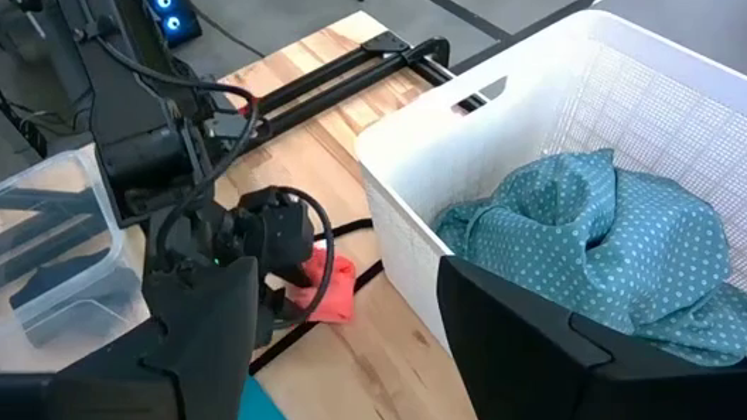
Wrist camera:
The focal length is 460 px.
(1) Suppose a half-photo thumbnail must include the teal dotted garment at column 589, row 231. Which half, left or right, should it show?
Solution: right
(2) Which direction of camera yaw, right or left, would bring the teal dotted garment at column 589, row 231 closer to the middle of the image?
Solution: right
